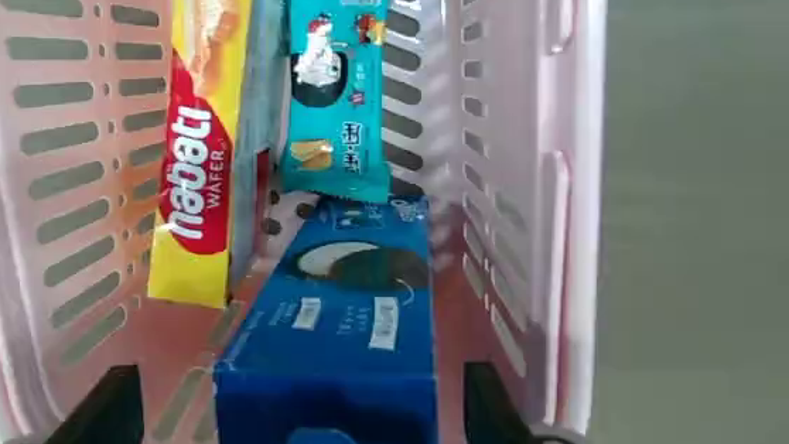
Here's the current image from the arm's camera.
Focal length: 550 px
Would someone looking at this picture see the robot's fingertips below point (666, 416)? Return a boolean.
False.
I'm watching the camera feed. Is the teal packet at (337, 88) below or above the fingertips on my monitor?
In the photo, the teal packet at (337, 88) is above the fingertips.
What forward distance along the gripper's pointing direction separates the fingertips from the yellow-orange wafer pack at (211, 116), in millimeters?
Approximately 64 mm.
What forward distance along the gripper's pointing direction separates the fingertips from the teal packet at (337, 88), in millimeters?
Approximately 120 mm.
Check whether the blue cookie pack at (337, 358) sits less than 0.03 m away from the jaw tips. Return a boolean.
True
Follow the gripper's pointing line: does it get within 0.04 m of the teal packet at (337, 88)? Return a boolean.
False
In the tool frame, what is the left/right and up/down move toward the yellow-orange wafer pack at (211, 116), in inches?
The gripper should go 1.6 in to the left and 2.8 in up.
